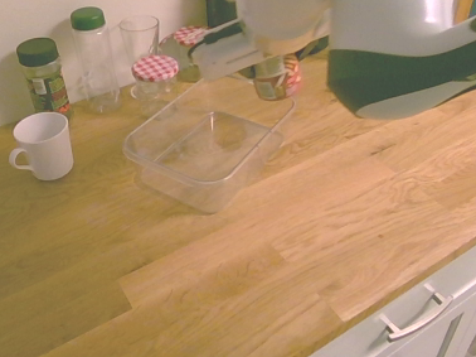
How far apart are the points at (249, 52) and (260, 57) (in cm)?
2.6
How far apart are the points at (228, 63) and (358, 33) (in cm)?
20.4
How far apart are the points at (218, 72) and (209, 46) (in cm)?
5.8
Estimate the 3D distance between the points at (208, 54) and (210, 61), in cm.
0.8
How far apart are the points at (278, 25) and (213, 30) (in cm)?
10.5
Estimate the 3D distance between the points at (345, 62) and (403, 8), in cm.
5.7
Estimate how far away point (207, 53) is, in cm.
54.0
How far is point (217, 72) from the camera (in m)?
0.587
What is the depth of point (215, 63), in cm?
55.3
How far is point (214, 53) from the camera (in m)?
0.536
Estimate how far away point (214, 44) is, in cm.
53.7
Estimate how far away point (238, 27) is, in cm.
51.9
